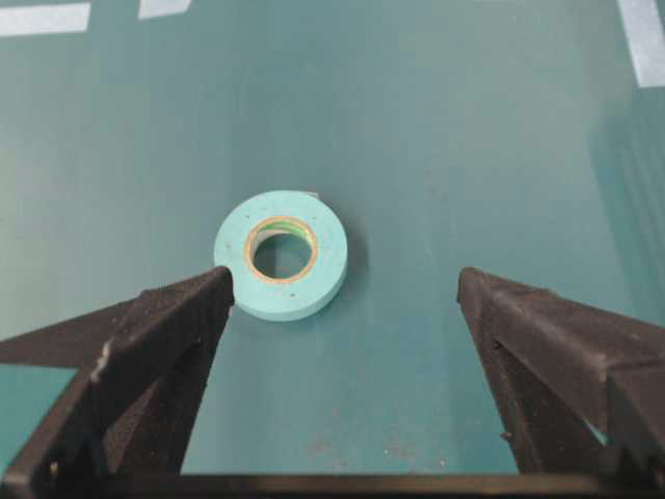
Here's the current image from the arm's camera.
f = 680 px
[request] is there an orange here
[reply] no
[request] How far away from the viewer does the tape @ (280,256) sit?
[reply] 27.9 cm
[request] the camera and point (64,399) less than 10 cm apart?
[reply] yes
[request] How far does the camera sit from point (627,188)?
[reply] 28.7 cm
